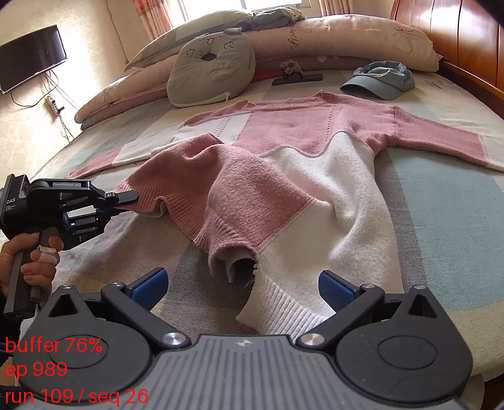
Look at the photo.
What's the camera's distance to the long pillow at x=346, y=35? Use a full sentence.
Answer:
The long pillow at x=346, y=35 lies at roughly 0.589 m from the camera.
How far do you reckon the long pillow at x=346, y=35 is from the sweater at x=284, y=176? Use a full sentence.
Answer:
The long pillow at x=346, y=35 and the sweater at x=284, y=176 sit about 0.780 m from each other.
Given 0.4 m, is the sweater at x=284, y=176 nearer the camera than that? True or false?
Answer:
true
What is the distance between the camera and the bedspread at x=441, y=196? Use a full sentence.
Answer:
Measured from the camera, the bedspread at x=441, y=196 is 0.204 m away.
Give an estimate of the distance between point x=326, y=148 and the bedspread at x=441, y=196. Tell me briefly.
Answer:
Point x=326, y=148 and the bedspread at x=441, y=196 are 0.165 m apart.
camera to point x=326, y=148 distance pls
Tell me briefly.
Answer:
From the lens, point x=326, y=148 is about 0.292 m away.
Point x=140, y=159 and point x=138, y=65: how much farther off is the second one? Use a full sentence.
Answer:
Point x=138, y=65 is farther from the camera than point x=140, y=159 by 0.464 m.
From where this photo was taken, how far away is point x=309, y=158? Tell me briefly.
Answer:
By my estimate, point x=309, y=158 is 0.306 m from the camera.
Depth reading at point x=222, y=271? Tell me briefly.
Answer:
Point x=222, y=271 is at a depth of 0.216 m.
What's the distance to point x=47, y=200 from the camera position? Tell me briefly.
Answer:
Point x=47, y=200 appears at a camera distance of 0.197 m.
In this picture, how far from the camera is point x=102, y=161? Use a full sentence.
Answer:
In this image, the depth of point x=102, y=161 is roughly 0.541 m.
